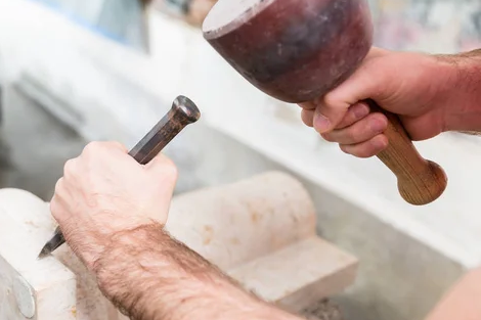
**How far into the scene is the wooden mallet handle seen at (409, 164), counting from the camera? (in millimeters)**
The camera is 824 mm from the wooden mallet handle seen at (409, 164).

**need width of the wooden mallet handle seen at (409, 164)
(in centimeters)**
Looks like 3 cm.

